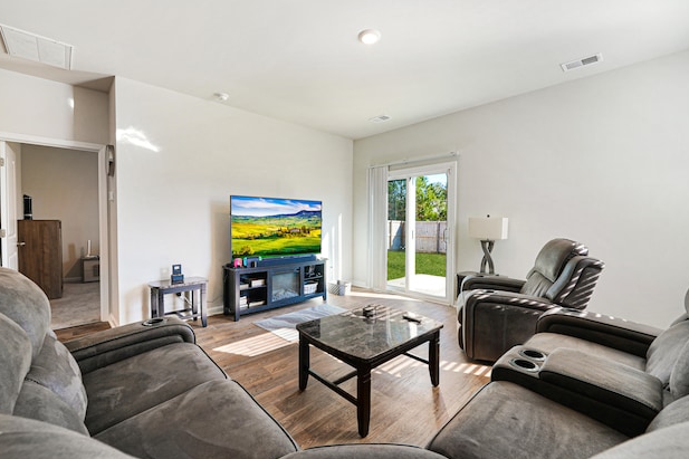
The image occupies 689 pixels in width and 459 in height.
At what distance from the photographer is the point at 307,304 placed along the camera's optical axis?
4314mm

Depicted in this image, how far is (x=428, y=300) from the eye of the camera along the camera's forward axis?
4.48 metres

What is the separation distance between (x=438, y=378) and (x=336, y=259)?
3291mm

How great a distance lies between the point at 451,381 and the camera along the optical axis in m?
2.24

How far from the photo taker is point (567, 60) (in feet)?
9.10

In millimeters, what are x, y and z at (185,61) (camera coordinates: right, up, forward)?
(-1504, 1590, 2819)

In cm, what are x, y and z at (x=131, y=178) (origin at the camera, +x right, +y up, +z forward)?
(-232, 56, 325)

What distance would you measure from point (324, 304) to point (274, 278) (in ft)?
2.69

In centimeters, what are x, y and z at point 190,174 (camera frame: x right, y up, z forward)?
(-189, 67, 365)

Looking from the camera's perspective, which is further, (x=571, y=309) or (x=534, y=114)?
(x=534, y=114)

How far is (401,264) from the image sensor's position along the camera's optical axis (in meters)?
4.98

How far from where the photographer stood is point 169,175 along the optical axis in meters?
3.50

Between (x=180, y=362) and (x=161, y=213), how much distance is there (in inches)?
98.9

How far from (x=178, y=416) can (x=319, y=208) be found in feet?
12.0

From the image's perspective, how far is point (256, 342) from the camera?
294 centimetres

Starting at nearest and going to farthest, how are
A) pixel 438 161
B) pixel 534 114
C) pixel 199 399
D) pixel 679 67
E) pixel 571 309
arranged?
1. pixel 199 399
2. pixel 571 309
3. pixel 679 67
4. pixel 534 114
5. pixel 438 161

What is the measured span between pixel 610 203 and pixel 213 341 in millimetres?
4254

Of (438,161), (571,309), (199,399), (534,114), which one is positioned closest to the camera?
(199,399)

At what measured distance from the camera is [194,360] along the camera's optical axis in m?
1.51

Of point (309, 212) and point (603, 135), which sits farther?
point (309, 212)

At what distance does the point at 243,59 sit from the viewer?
278 centimetres

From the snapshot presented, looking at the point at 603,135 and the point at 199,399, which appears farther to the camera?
the point at 603,135

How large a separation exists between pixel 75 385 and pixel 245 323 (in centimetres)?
247
